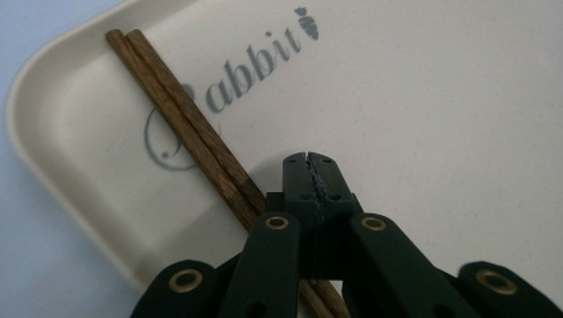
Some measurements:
Query: distance the point at x=320, y=58 and the point at x=193, y=114
Report lengths in inches.
Result: 2.7 inches
Query: Say how far the point at x=441, y=39 is from the point at x=436, y=107. Report lengths in inches.
Result: 1.8 inches
Query: How far apart are the point at x=96, y=73 and the point at x=259, y=49 in real space, point to point? Report lengths in inches.
Result: 2.8 inches
